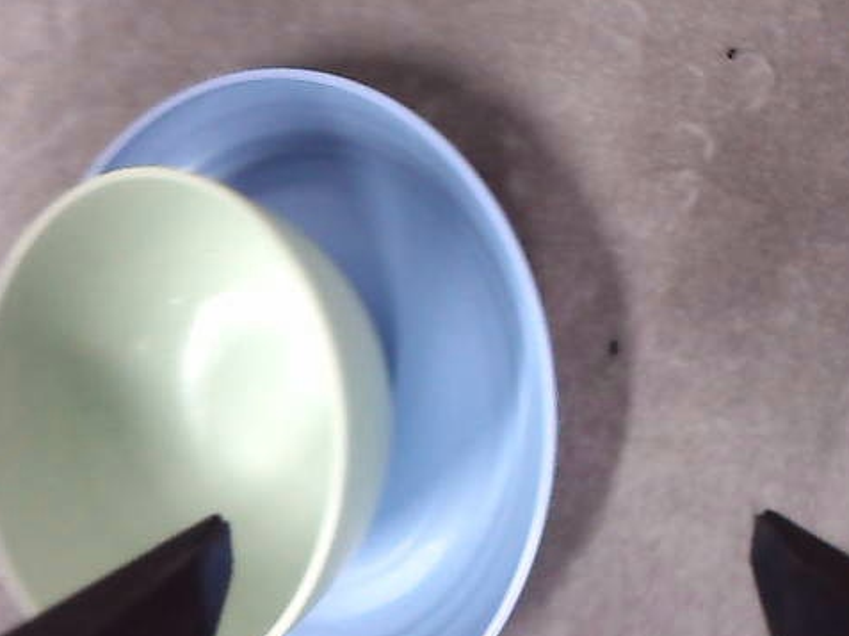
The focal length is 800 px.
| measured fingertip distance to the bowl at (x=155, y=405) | 192 mm |
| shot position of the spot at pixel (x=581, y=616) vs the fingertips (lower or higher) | lower |
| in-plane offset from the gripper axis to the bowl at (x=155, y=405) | 115 mm left and 47 mm down |
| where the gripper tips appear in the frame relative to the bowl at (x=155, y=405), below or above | below |
